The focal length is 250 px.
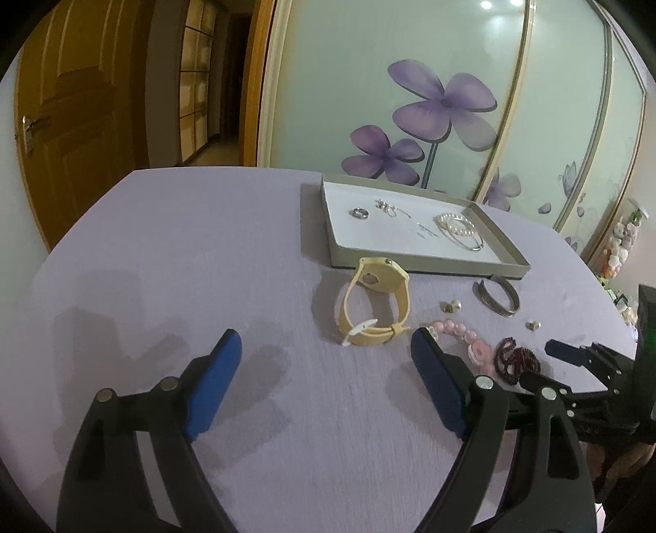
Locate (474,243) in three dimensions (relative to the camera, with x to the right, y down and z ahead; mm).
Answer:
(229, -37, 345)

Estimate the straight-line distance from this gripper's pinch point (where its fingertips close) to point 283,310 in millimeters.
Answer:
80

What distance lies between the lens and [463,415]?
0.206 ft

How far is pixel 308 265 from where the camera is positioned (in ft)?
0.810

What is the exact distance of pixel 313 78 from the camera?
563 mm

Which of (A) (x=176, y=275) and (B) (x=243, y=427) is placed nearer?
(B) (x=243, y=427)

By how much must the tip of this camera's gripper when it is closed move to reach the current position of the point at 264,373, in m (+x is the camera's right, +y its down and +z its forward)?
(-0.043, 0.038, 0.028)

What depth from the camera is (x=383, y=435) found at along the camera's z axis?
0.135 meters

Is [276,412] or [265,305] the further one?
[265,305]

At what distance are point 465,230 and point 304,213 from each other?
0.253 m

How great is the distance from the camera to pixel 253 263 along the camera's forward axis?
0.780 feet

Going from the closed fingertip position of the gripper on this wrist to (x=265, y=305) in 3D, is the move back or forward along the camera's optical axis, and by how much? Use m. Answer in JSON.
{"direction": "forward", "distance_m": 0.072}

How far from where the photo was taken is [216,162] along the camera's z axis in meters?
2.423

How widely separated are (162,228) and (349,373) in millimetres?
262

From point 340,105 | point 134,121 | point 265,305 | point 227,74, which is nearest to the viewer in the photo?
point 265,305

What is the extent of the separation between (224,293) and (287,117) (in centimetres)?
63.6

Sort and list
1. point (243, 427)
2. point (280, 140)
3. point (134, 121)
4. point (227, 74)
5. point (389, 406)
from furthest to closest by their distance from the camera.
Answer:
point (227, 74), point (134, 121), point (280, 140), point (389, 406), point (243, 427)

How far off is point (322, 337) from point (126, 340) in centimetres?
16.1

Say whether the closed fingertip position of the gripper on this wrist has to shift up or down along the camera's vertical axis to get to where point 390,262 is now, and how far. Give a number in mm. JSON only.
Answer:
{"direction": "up", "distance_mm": 39}

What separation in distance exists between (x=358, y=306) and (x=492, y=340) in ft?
0.475

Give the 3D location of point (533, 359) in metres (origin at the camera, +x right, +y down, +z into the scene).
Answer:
(0.218, 0.098, 0.186)

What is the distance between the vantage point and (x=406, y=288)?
206 mm

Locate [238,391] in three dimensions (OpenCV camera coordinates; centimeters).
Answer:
(-5.9, 8.1, 14.4)

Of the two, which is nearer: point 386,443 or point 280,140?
point 386,443

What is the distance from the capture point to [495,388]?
6.6 cm

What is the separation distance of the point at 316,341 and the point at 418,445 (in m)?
0.110

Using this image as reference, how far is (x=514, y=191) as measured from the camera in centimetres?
88.3
